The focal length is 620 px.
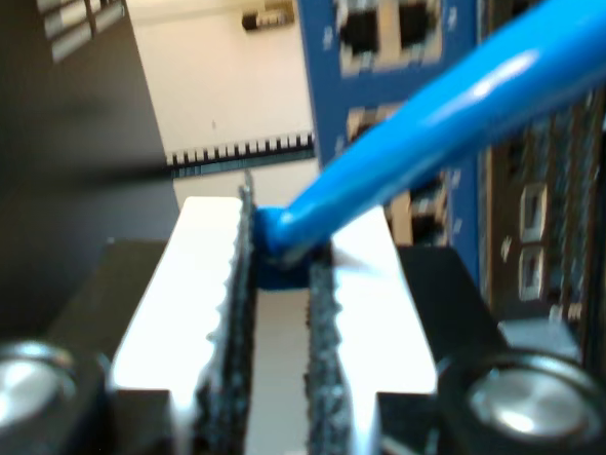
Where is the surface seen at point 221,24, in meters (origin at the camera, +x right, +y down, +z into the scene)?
(-0.283, -0.709, 2.178)

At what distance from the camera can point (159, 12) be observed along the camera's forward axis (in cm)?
213.9

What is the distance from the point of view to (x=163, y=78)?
2179 millimetres

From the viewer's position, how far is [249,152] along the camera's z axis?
1.01 metres

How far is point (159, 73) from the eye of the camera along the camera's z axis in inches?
85.62

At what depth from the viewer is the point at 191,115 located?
2.22 metres

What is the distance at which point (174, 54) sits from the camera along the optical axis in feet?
7.12

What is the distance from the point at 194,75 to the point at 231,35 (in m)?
0.19

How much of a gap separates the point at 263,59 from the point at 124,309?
2251mm

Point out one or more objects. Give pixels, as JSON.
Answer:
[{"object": "cable", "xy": [447, 108]}]

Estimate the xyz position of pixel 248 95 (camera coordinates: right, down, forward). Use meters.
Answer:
(-0.196, -0.478, 2.249)

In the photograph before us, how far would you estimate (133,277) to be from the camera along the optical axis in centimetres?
8.5

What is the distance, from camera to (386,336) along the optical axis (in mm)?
73
